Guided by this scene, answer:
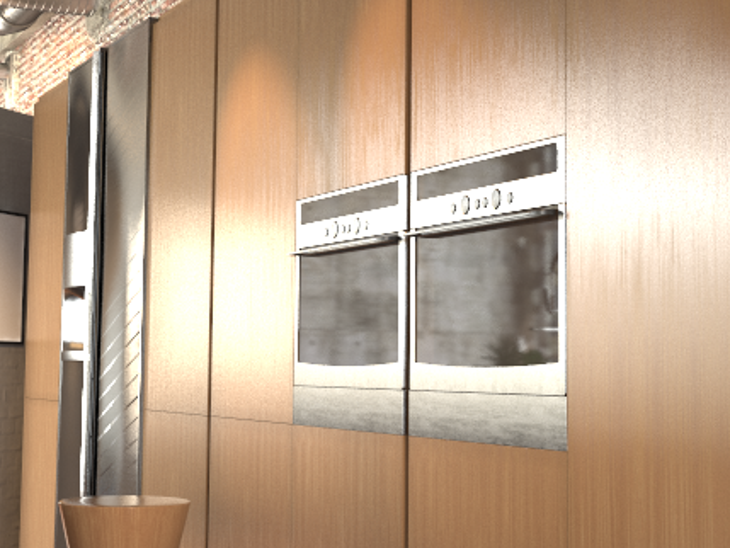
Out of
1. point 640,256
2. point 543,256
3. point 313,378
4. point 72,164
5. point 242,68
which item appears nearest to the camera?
point 640,256

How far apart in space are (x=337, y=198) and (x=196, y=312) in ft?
4.80

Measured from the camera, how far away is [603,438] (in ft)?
11.9

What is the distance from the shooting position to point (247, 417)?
18.9 feet

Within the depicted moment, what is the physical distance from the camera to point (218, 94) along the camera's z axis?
6200 mm

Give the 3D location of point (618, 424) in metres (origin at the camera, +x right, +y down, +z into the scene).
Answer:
(0.60, 0.35, 3.57)

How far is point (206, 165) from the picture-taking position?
6297mm

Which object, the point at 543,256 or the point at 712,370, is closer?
the point at 712,370

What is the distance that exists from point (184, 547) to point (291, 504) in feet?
3.89

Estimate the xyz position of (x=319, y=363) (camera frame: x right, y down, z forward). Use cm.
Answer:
(-16, 30, 518)

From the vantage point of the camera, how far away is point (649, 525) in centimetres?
346

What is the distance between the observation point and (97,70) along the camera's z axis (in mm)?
7829

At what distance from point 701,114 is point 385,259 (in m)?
1.60

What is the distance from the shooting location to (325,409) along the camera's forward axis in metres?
5.10

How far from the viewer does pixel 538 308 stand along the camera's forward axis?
3916 millimetres

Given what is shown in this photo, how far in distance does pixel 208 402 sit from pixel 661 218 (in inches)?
122

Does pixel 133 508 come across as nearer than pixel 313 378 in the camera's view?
Yes

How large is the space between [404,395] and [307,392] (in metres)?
0.74

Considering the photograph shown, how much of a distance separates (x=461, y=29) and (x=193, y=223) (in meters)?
2.38

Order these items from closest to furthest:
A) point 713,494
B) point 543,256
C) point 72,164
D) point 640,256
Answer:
point 713,494 < point 640,256 < point 543,256 < point 72,164

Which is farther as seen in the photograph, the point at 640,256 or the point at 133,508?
the point at 133,508

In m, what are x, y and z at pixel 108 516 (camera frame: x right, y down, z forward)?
(-0.77, 0.73, 4.55)

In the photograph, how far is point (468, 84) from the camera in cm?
428
